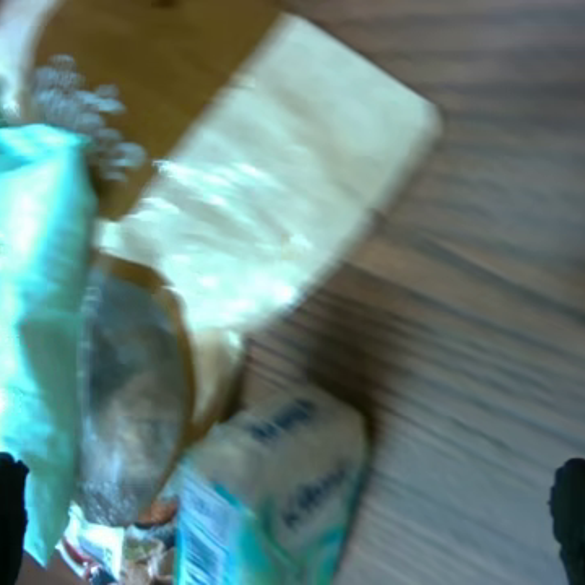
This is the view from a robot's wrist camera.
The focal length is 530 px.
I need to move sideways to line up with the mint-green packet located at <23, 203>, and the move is 6.0 cm to the left.
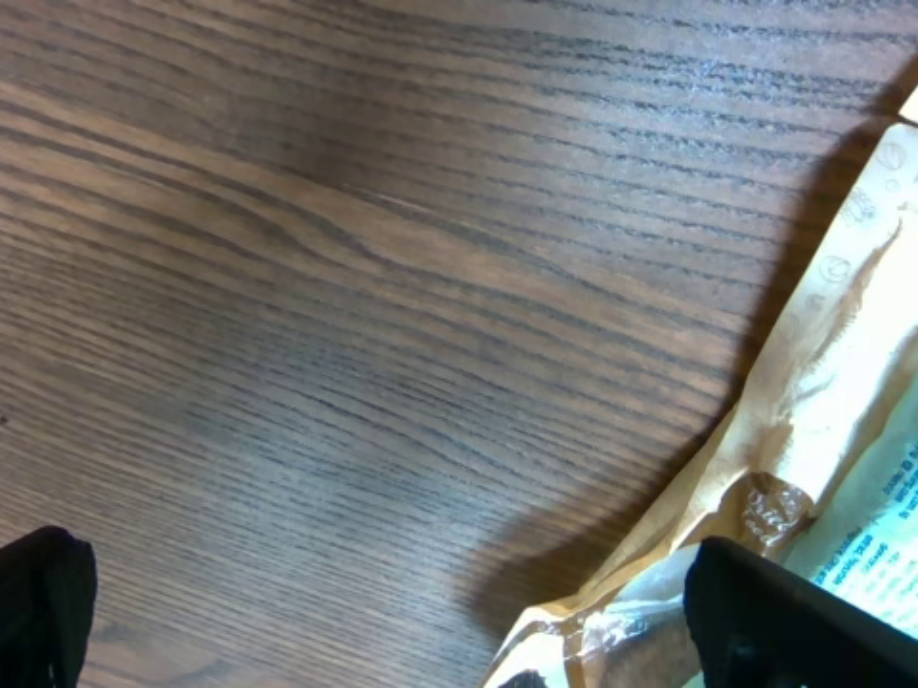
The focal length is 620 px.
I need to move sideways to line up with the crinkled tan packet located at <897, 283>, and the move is 11.6 cm to the right.
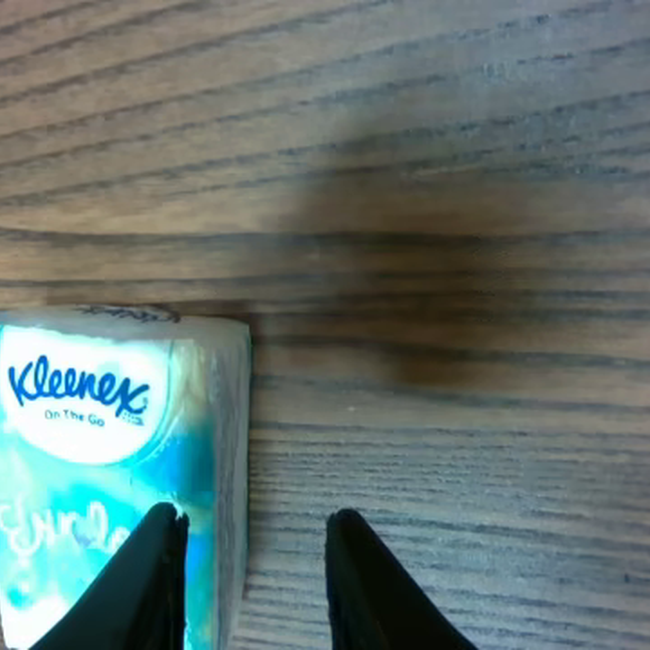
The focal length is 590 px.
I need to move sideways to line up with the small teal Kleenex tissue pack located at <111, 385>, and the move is 2.9 cm to the left.
